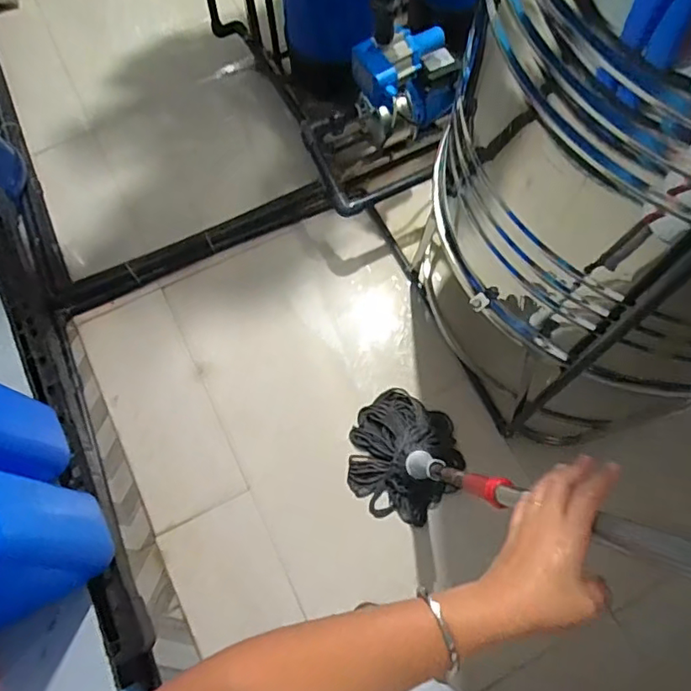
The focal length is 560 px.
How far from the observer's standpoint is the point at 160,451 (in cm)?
140.3

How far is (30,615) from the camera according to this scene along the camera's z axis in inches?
40.74

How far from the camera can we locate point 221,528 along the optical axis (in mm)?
1315

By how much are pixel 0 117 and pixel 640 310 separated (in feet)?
6.38

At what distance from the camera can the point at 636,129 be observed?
26.10 inches

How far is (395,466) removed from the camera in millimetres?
1290

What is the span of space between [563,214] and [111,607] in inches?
43.94

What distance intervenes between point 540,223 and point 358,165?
78.2 cm

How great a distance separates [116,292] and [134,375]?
0.796 feet

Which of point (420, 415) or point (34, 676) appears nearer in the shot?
point (34, 676)

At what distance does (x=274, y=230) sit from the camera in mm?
1579

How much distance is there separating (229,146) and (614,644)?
5.971 feet

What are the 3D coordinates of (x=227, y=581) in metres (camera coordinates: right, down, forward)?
(-0.268, 0.535, 1.275)

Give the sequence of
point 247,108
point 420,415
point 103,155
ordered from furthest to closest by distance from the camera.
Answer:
1. point 247,108
2. point 103,155
3. point 420,415

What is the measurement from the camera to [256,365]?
1.47 meters

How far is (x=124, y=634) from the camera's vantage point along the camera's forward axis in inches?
43.62

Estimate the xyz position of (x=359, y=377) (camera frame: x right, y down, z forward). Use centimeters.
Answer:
(3.6, 8.3, 144.6)

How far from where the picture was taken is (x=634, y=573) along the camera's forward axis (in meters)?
1.18

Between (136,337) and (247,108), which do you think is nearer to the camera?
(136,337)

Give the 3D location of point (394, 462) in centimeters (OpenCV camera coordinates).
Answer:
(11.3, 27.0, 129.3)

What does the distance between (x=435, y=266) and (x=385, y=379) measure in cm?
31.6

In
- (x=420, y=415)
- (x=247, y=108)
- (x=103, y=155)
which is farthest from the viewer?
(x=247, y=108)

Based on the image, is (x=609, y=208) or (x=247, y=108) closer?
(x=609, y=208)
